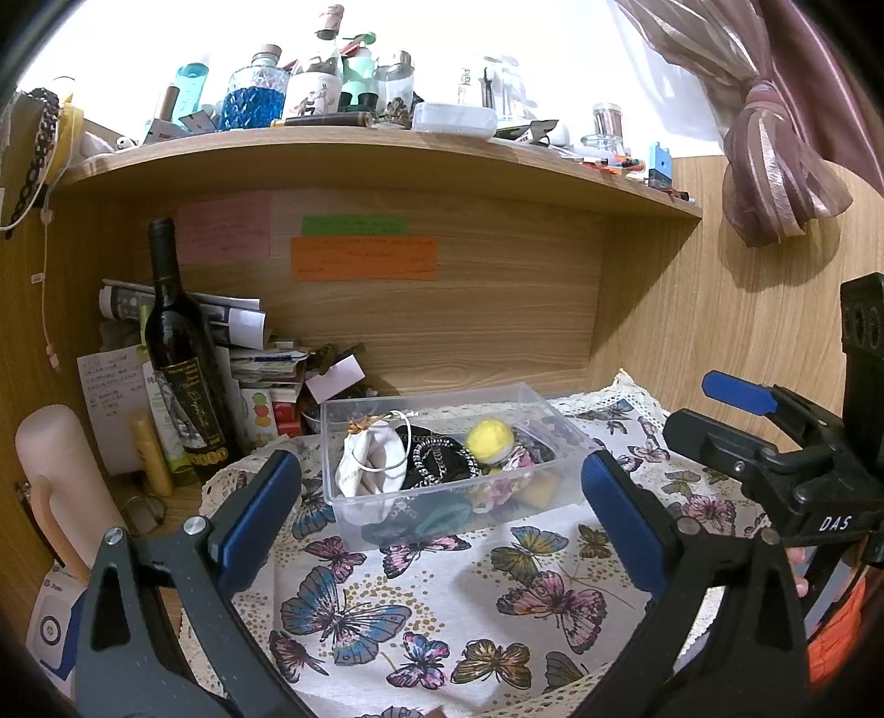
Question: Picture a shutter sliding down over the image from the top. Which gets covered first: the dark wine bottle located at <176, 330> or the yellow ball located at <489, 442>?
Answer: the dark wine bottle

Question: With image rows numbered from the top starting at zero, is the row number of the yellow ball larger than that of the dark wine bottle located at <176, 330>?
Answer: yes

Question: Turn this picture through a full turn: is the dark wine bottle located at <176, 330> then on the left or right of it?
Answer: left

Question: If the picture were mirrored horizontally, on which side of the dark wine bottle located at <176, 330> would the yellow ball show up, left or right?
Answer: left

